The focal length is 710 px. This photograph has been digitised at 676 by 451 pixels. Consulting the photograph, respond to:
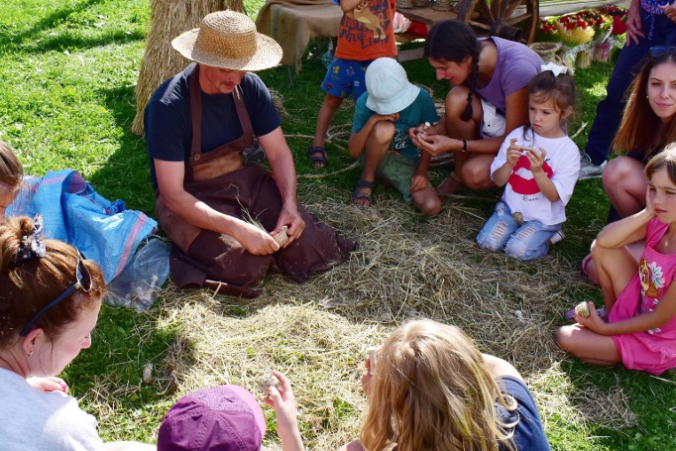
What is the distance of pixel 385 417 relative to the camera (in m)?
2.03

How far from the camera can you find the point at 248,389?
3.16m

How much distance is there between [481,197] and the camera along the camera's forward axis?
4855 millimetres

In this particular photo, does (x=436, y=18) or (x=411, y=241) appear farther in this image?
(x=436, y=18)

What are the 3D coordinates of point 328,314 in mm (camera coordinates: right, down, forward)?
(-50, 462, 3681)

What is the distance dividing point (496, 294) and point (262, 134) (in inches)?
62.5

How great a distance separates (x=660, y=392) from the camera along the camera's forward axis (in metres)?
3.36

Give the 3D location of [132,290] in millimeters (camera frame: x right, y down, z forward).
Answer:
(-1074, 342, 3666)

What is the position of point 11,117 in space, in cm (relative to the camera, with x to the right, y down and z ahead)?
(-242, -80, 516)

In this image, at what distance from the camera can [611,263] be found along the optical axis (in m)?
3.58

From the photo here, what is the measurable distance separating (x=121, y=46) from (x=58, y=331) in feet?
17.9

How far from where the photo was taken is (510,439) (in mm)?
2027

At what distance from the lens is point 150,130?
3.64m

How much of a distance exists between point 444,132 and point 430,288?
4.19 ft

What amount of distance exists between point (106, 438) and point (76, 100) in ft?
11.3

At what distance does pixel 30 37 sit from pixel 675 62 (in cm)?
559

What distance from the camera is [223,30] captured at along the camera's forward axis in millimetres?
3525

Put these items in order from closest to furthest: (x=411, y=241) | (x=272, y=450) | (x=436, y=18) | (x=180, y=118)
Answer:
(x=272, y=450), (x=180, y=118), (x=411, y=241), (x=436, y=18)

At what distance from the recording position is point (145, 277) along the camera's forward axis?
3.73 m

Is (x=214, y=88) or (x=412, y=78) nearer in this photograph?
(x=214, y=88)

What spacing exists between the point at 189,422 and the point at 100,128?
385 centimetres

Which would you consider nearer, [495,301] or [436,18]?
[495,301]

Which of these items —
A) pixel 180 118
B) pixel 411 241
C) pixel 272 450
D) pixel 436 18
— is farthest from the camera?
pixel 436 18
